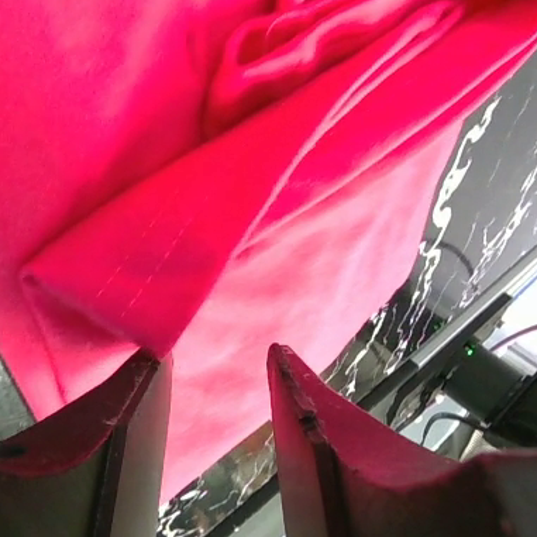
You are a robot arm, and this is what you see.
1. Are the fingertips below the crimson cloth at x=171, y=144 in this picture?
Yes.
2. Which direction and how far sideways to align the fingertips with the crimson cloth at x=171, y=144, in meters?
Looks like 0.012 meters to the left.
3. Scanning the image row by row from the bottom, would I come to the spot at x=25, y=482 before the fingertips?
Yes.
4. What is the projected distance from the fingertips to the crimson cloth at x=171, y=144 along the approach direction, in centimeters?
About 2.7 centimeters, forward only.
